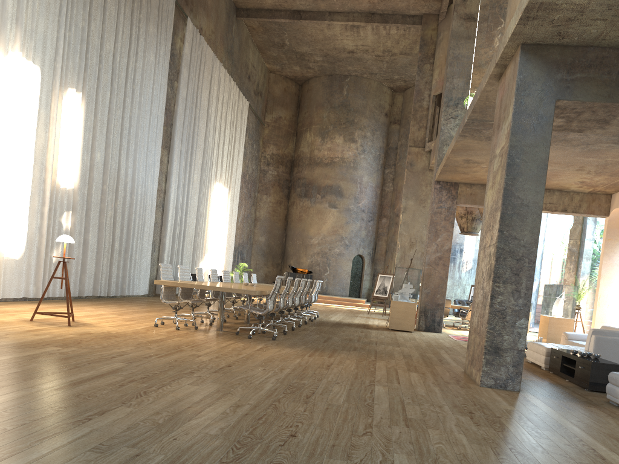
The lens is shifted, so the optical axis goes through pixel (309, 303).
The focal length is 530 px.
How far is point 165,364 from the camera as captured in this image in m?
5.41

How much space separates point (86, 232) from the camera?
12.1 metres

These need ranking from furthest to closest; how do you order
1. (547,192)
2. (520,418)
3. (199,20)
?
1. (199,20)
2. (547,192)
3. (520,418)

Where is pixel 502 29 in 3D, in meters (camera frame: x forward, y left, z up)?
(15.90, -5.76, 8.20)

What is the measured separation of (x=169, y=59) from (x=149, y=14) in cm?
167

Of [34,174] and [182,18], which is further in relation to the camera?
[182,18]

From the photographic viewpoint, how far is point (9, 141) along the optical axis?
9.37 metres

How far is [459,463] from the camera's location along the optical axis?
3.20 m

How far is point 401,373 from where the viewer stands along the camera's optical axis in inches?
251

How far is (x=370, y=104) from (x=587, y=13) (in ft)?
76.7

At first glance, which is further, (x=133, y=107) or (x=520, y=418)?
(x=133, y=107)

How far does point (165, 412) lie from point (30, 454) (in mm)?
1079

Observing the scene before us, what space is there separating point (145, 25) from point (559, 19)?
11717mm

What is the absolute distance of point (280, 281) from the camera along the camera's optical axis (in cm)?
867

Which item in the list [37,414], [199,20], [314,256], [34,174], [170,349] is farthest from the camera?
[314,256]

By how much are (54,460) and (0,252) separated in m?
8.24

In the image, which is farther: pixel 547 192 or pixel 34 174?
pixel 547 192

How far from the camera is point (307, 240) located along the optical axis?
2771 centimetres

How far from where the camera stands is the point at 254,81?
82.0 feet

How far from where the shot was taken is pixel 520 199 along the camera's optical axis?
5.93 m

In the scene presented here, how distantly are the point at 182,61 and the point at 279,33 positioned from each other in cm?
846

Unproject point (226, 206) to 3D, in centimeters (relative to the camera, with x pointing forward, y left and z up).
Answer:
(2248, 349, 413)

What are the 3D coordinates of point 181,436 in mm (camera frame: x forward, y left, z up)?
(3150, 758, -787)
